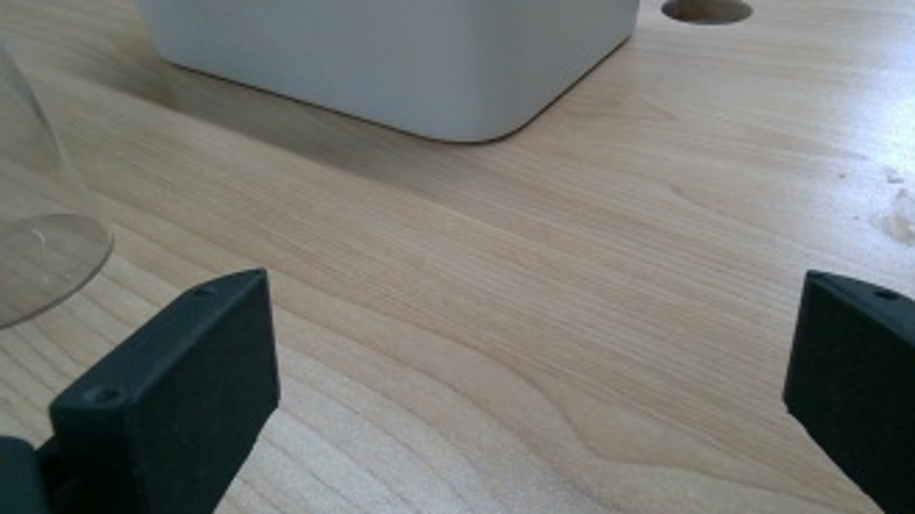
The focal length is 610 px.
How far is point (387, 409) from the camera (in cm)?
15.3
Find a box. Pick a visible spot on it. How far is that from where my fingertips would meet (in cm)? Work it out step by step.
Where the fingertips would meet: at (525, 298), depth ≈ 11.2 cm
Box: at (426, 31), depth ≈ 21.7 cm
Forward = object depth - fingertip depth = 21.7 - 11.2 = 10.5 cm
Right of the fingertips ≈ -2.7 cm
Down from the fingertips ≈ -9.0 cm
Straight-line distance = √(forward² + right² + down²) = √(10.5² + (-2.7)² + (-9.0)²) = 14.1 cm
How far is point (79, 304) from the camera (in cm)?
19.1
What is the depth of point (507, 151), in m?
0.243
